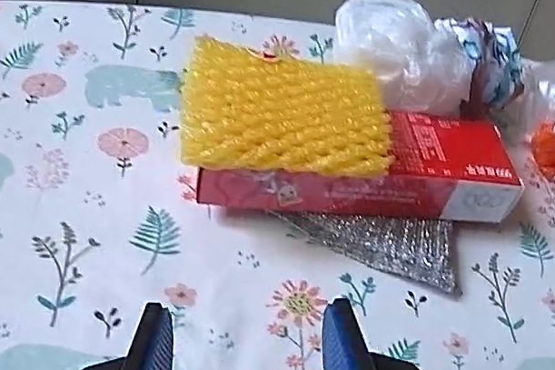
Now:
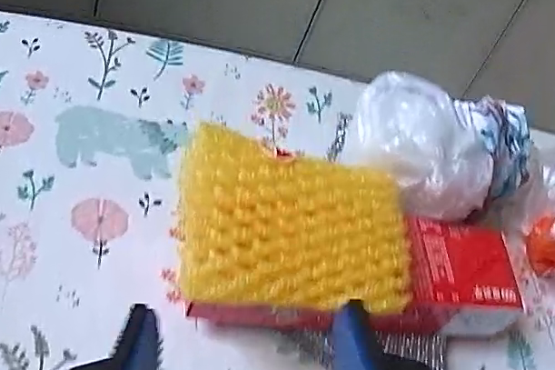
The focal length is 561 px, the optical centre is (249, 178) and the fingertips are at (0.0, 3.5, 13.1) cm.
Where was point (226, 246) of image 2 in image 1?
[217, 118]
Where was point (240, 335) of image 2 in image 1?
[249, 221]
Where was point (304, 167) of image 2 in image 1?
[289, 65]
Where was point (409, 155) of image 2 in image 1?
[383, 49]
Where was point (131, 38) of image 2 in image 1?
[148, 9]
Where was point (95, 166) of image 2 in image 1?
[120, 106]
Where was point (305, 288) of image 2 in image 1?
[291, 151]
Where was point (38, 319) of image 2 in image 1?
[68, 217]
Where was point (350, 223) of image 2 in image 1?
[331, 102]
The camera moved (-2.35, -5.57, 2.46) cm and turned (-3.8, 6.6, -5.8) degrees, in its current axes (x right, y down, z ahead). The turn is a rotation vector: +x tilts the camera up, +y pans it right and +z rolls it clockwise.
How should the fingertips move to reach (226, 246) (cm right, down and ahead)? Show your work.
Same point in image 1: (217, 118)
Lens distortion: small
Without the rotation = (217, 118) rotated by (3.8, -6.6, 5.8) degrees = (159, 73)
Parallax in y = 73 - 246 = -173 px
Pixels from centre = 73 - 178 = -105 px
Depth = (focal length * move down - pixels from centre * move ahead) / parallax = (561 * (-5.57) - (-105) * 2.46) / (-173) = (-3124.77 - (-258.3)) / (-173) = -2866.47 / (-173) = 16.6 cm
Right of the camera = (x - centre x) * depth / focal length = (226 - 249) * 16.6 / 561 = -0.7 cm
Down from the camera = (y - centre y) * depth / focal length = (246 - 178) * 16.6 / 561 = 2.0 cm
From the fingertips = (right, down, depth) - fingertips = (-0.7, 2.0, 16.6) - (0.0, 3.5, 13.1) = (-0.7, -1.5, 3.5) cm
Would closing now pinch that exact spot? no
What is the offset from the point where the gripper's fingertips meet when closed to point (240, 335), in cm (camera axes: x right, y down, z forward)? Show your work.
Same point in image 1: (249, 221)
Lens distortion: small
Without the rotation = (249, 221) rotated by (3.8, -6.6, 5.8) degrees = (182, 180)
Parallax in y = 180 - 335 = -155 px
Pixels from centre = 180 - 178 = 2 px
Depth = (focal length * move down - pixels from centre * move ahead) / parallax = (561 * (-5.57) - 2 * 2.46) / (-155) = (-3124.77 - 4.92) / (-155) = -3129.69 / (-155) = 20.2 cm
Right of the camera ~ -0.3 cm
Down from the camera ~ 5.8 cm
From the fingertips = (right, down, depth) - fingertips = (-0.3, 5.8, 20.2) - (0.0, 3.5, 13.1) = (-0.3, 2.3, 7.1) cm
Would closing now pinch that exact spot? no
